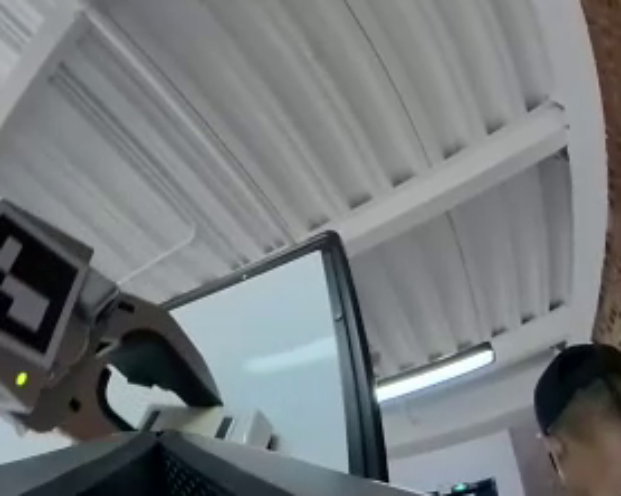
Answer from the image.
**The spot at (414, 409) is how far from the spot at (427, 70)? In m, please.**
Just about 2.476 m.

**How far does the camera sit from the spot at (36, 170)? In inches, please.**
Estimated at 56.1 in.

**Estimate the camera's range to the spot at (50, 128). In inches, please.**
Estimated at 51.6 in.

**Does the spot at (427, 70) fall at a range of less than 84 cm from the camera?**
Nope.

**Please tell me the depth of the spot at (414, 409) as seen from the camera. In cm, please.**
Depth: 282.7 cm.

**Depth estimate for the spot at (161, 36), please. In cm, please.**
Maybe 120.5 cm.

